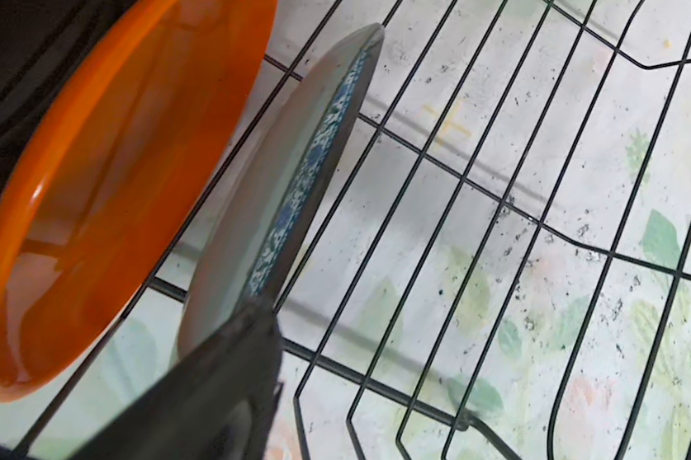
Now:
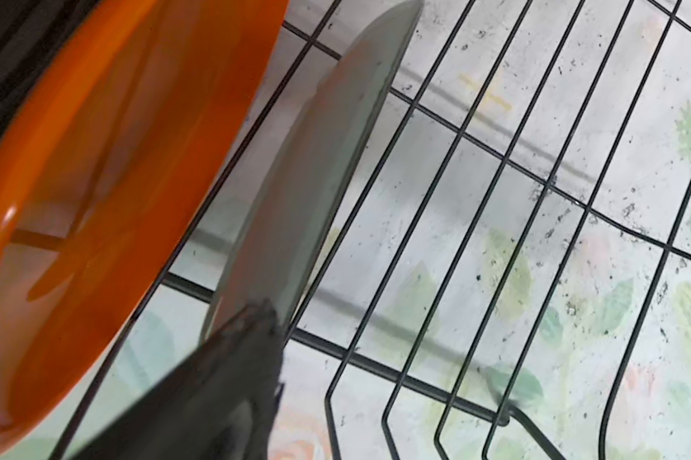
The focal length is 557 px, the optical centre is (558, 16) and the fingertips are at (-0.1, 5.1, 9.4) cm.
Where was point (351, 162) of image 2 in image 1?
[318, 180]
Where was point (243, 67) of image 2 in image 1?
[228, 95]
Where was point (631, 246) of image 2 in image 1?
[587, 264]
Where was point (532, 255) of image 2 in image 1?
[491, 271]
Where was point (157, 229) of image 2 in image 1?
[147, 236]
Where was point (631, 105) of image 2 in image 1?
[579, 131]
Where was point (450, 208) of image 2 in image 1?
[414, 226]
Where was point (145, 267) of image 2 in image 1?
[136, 270]
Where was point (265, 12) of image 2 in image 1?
[247, 43]
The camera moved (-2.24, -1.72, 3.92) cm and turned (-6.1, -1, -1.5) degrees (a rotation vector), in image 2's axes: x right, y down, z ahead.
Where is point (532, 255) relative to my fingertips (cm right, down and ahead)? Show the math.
Match in image 1: (491, 271)
Lens distortion: small
Corrected for the turn = (491, 271) rotated by (6.1, 1, 1.5) degrees = (498, 200)
Disparity in y = 200 − 255 = -55 px
Pixels from centre = 200 − 16 = 184 px
Depth = (focal length × move down − pixels from centre × move ahead) / disparity = (557 × (-1.72) − 184 × 3.92) / (-55) = (-958.04 − 721.28) / (-55) = -1679.32 / (-55) = 30.5 cm
Right of the camera ≈ -1.4 cm
Down from the camera ≈ 12.2 cm
Offset = (right, down, depth) − fingertips = (-1.4, 12.2, 30.5) − (-0.1, 5.1, 9.4) = (-1.3, 7.1, 21.1) cm
Would closing now pinch that exact spot? no
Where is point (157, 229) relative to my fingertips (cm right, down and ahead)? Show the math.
Match in image 1: (147, 236)
Lens distortion: small
Corrected for the turn = (147, 236) rotated by (6.1, 1, 1.5) degrees = (171, 158)
Disparity in y = 158 − 229 = -71 px
Pixels from centre = 158 − 16 = 142 px
Depth = (focal length × move down − pixels from centre × move ahead) / disparity = (557 × (-1.72) − 142 × 3.92) / (-71) = (-958.04 − 556.64) / (-71) = -1514.68 / (-71) = 21.3 cm
Right of the camera ≈ -15.3 cm
Down from the camera ≈ 7.7 cm
Offset = (right, down, depth) − fingertips = (-15.3, 7.7, 21.3) − (-0.1, 5.1, 9.4) = (-15.2, 2.6, 11.9) cm
Would closing now pinch that exact spot? no
